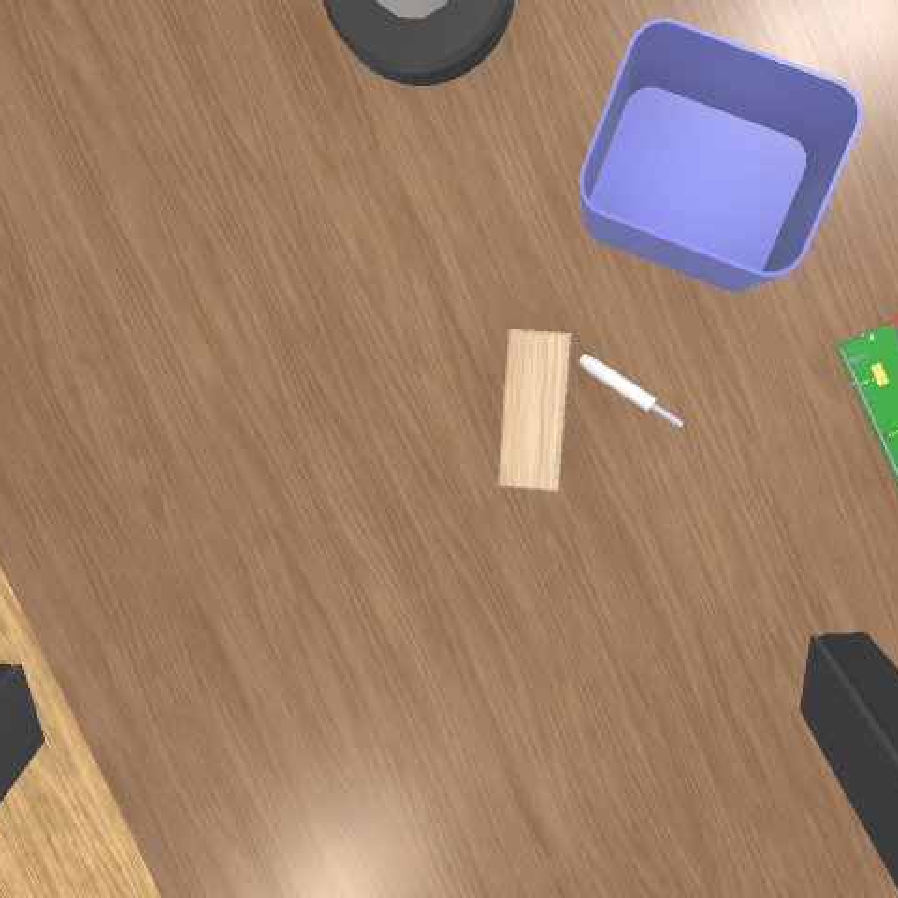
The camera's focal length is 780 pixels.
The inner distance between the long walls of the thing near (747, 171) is 2.9 inches.
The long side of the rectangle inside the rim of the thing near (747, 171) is 3.5 inches.
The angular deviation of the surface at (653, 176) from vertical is 90°.
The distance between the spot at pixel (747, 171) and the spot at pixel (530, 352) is 5.3 inches.
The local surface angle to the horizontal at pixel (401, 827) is 0°.
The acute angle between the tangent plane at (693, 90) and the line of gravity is 1°.
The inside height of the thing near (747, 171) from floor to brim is 2.8 inches.
